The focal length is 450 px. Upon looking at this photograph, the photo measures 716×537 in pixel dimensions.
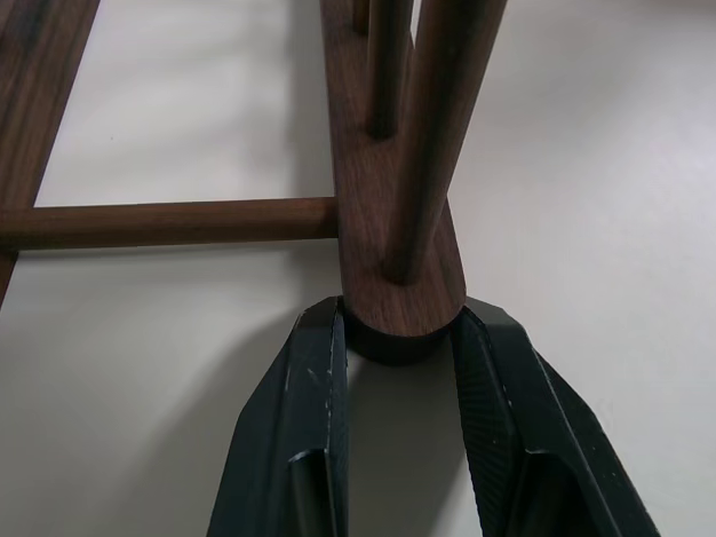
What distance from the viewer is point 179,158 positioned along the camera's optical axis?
0.126 m

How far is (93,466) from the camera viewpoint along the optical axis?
0.089 meters

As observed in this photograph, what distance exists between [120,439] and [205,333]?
0.089 ft

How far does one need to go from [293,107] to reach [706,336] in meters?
0.127

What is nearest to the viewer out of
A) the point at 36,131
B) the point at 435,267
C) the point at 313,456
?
the point at 313,456

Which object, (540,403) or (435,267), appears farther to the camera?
(435,267)

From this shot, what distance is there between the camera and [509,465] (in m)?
0.062

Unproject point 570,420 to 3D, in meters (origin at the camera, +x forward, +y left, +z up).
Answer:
(0.064, -0.030, -0.022)

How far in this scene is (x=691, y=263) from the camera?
0.119 meters

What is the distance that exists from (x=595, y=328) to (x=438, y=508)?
57 mm

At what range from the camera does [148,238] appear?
0.108 metres

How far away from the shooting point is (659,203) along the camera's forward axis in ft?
0.423

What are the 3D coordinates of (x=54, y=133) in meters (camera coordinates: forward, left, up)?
(0.132, 0.090, 0.040)

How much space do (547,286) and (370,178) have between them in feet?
0.171

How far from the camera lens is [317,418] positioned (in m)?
0.064

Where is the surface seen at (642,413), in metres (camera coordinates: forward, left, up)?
(0.099, -0.063, -0.032)

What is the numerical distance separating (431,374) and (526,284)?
0.035 metres

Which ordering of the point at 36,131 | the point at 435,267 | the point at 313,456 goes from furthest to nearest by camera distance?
the point at 36,131
the point at 435,267
the point at 313,456

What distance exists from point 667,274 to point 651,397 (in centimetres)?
3.6

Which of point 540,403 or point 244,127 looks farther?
point 244,127

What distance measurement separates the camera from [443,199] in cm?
7.1

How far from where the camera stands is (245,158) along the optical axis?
127mm

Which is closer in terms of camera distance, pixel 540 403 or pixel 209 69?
pixel 540 403
